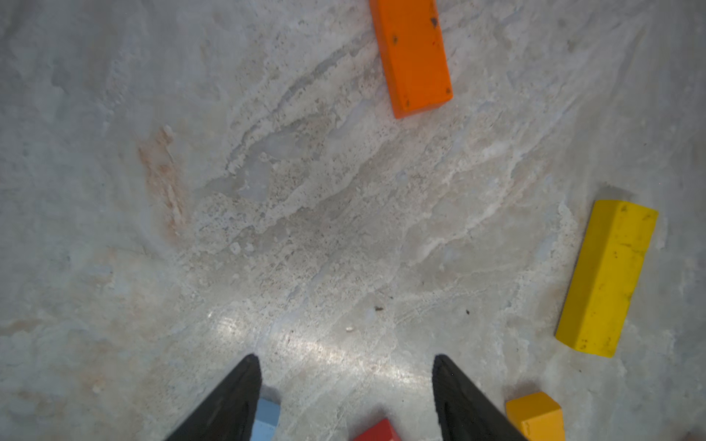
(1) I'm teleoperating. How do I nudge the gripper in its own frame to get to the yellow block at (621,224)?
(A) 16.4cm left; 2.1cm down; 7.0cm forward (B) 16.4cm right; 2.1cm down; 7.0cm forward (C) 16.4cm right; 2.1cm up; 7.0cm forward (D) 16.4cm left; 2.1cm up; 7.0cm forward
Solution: C
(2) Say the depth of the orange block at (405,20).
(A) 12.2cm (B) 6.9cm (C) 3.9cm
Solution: A
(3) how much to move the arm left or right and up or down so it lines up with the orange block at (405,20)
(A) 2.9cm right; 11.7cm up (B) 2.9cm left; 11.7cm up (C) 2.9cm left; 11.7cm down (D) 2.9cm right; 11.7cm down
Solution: A
